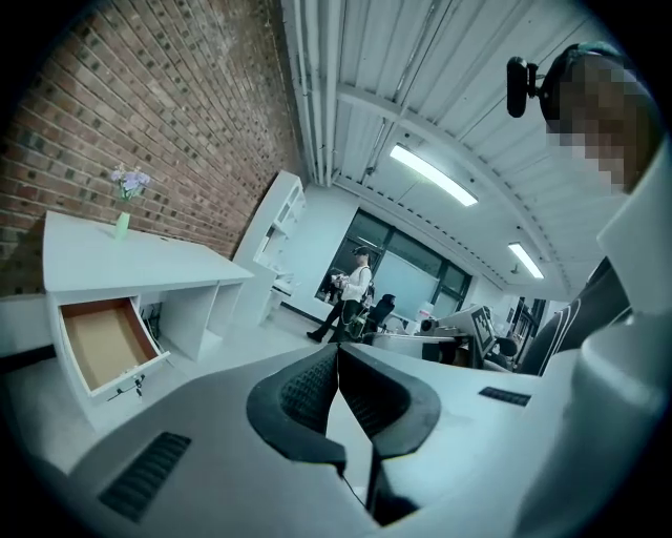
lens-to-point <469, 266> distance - 3.6 m
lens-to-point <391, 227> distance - 3.8 m
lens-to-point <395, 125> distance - 1.5 m
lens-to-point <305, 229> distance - 3.2 m
